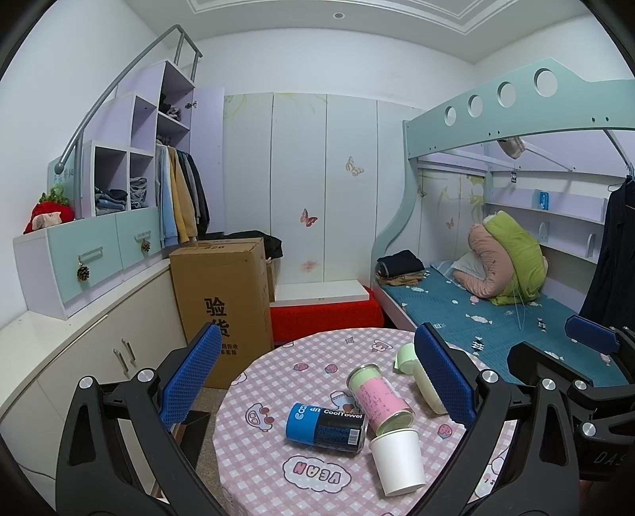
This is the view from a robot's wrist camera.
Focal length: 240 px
Seen from the camera, pixel (304, 457) lies at a depth of 0.3 metres.
The 3D distance between pixel (176, 164) and pixel (304, 457) comes to 1.4 metres.
Between pixel (440, 192) and pixel (409, 130), the distance is 0.6 metres.
The segment joining pixel (247, 97) and pixel (335, 322) has a length of 1.8 metres.
The estimated depth of pixel (440, 192) from the camera is 1.8 metres.
Between pixel (176, 164) and pixel (407, 266), the more distant from the lens is pixel (407, 266).
Pixel (335, 322) appears at a camera distance of 1.6 metres.
